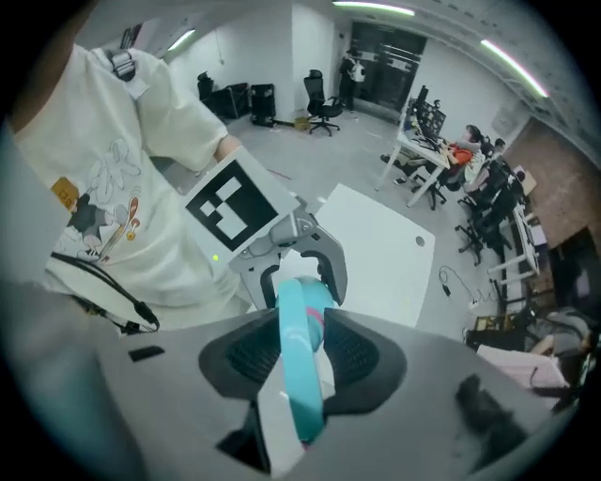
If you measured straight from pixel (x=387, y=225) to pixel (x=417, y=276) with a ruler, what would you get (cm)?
Approximately 27.0 cm
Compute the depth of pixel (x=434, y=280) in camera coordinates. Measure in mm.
Approximately 1236 mm
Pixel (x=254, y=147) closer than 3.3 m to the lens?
Yes
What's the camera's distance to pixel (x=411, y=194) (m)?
Approximately 1.761 m
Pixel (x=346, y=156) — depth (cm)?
Approximately 211.2 cm
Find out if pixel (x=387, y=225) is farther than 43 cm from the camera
Yes
